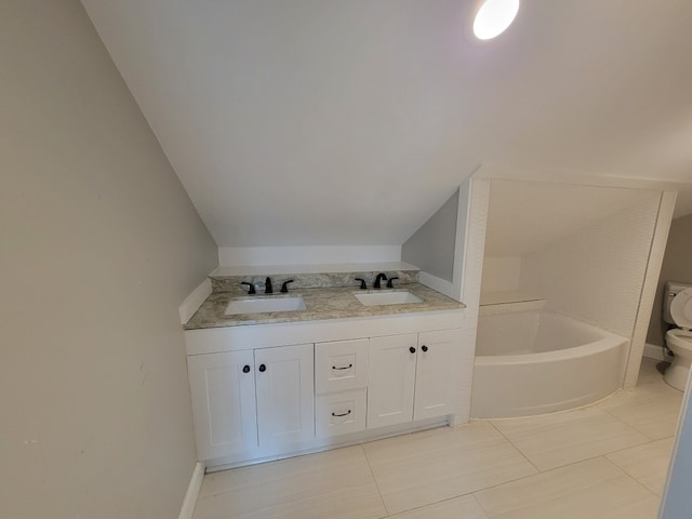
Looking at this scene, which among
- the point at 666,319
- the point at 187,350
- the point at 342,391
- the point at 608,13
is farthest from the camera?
the point at 666,319

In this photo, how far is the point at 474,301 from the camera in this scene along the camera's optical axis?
1783 millimetres

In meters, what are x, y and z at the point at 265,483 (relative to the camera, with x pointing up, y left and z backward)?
(-1.20, 0.43, -1.47)

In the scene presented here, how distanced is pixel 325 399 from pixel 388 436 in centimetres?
56

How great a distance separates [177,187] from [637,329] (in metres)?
3.42

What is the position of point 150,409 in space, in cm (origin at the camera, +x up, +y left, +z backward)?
(-54, 71, -100)

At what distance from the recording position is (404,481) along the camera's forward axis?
1.48 meters

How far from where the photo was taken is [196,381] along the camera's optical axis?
1396 millimetres

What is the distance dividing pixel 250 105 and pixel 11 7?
620mm

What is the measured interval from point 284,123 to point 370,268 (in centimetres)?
130

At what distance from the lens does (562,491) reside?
1.44 m

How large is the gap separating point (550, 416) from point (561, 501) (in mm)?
714

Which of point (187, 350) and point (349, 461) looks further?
point (349, 461)

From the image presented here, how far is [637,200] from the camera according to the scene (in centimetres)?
214

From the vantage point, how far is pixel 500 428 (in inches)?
73.4

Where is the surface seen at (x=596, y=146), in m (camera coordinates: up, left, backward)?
(0.63, -1.40, -1.54)

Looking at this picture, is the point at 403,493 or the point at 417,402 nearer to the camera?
the point at 403,493

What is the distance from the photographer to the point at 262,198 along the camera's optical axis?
1612 mm

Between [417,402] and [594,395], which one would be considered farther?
[594,395]

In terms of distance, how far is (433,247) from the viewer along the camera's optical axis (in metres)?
2.05

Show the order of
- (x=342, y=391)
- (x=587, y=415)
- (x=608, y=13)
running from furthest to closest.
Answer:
(x=587, y=415) → (x=342, y=391) → (x=608, y=13)

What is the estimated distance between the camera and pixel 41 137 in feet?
1.94

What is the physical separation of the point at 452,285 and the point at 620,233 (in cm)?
163
